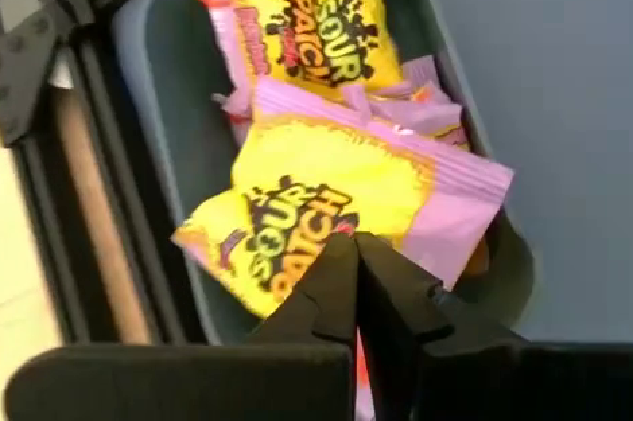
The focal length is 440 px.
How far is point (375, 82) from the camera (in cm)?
14.9
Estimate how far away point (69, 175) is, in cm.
24.2
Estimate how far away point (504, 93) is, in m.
0.17
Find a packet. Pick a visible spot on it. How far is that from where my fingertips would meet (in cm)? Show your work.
Where the fingertips would meet: at (349, 259), depth ≈ 11.0 cm
Packet: at (292, 2), depth ≈ 14.8 cm
Ahead = object depth − fingertip depth = 14.8 − 11.0 = 3.8 cm
Right of the fingertips ≈ -1.6 cm
Down from the fingertips ≈ -8.0 cm
Straight-line distance = √(ahead² + right² + down²) = √(3.8² + (-1.6)² + (-8.0)²) = 9.0 cm
